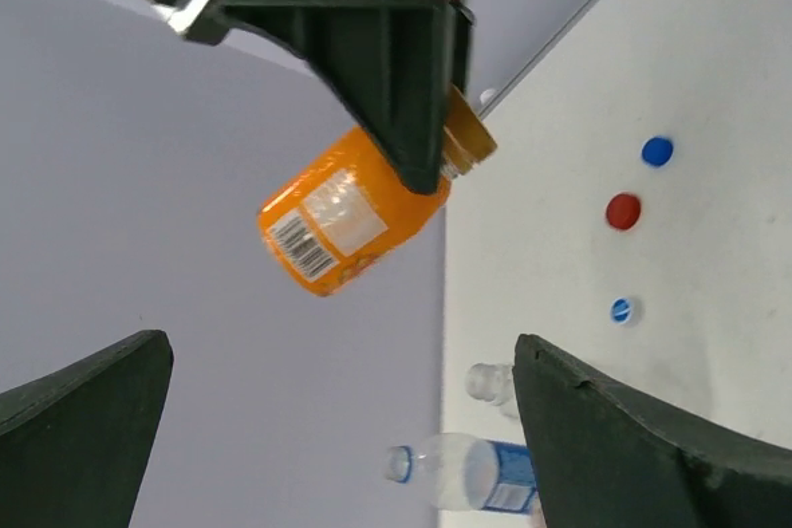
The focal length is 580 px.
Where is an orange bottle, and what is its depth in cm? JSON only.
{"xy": [345, 212], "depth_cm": 27.0}
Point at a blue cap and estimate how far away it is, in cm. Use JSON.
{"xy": [657, 148], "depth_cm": 59.0}
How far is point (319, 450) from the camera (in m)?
0.789
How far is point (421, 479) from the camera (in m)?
0.482
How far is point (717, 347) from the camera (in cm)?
48.6
